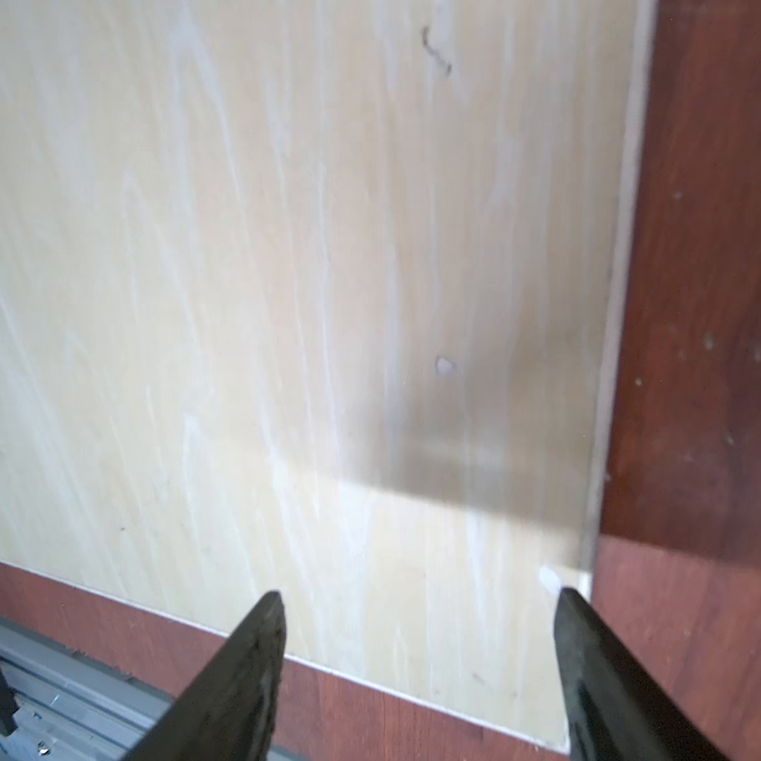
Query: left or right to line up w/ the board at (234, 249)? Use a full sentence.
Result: Relative to the end effector, the board at (234, 249) falls on the left.
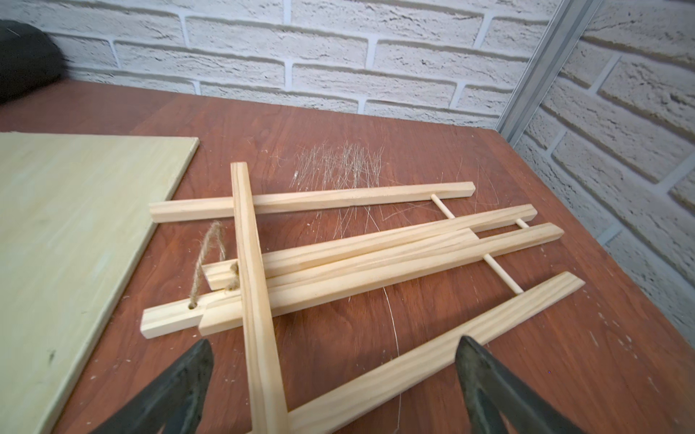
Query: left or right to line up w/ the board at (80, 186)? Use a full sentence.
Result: Relative to the end effector, the board at (80, 186) falls on the left.
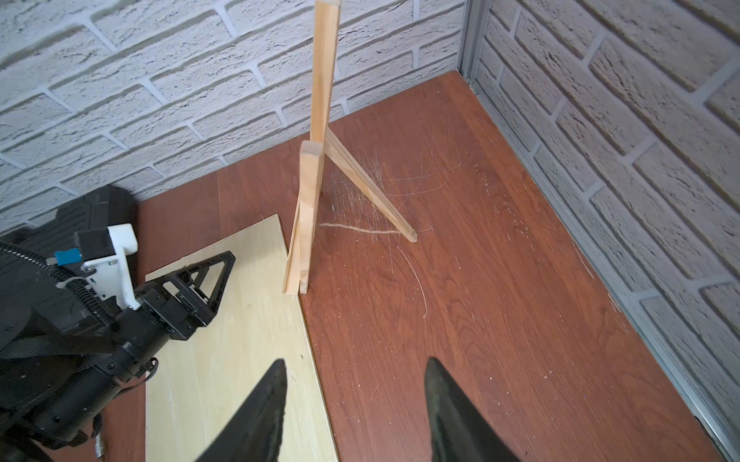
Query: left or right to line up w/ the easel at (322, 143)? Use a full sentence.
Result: Relative to the end effector, the easel at (322, 143) falls on the left.
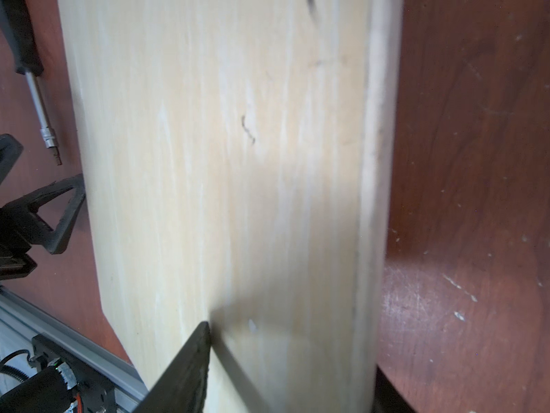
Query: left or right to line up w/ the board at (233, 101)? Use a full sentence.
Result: Relative to the end effector, the board at (233, 101) falls on the left.
